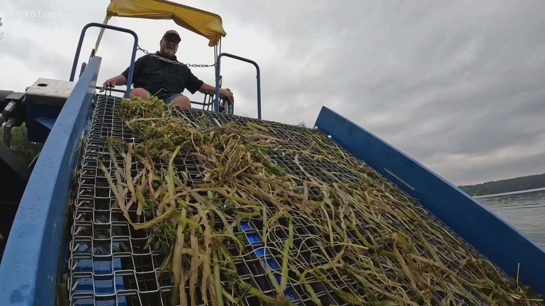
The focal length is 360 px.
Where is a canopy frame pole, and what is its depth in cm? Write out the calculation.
Location: (98, 38)
Edges: (90, 61), (107, 14)
Span in the image = √((107 - 90)² + (61 - 14)²) = 50 px
Actual span ≈ 45.7 cm
Depth = focal length · actual span / span in the image = 360 · 45.7 / 50 = 329.0 cm
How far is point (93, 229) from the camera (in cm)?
131.1
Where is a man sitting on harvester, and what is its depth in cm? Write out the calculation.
Location: (164, 76)
Edges: (106, 80), (231, 93)
Span in the image = √((231 - 106)² + (93 - 80)²) = 126 px
Actual span ≈ 117.9 cm
Depth = focal length · actual span / span in the image = 360 · 117.9 / 126 = 336.9 cm
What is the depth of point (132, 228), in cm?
137.4
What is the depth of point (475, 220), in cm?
195.3
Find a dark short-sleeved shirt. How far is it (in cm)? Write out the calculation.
Location: (162, 76)
Edges: (125, 69), (201, 84)
Span in the image = √((201 - 125)² + (84 - 69)²) = 77 px
Actual span ≈ 72.5 cm
Depth = focal length · actual span / span in the image = 360 · 72.5 / 77 = 339.0 cm
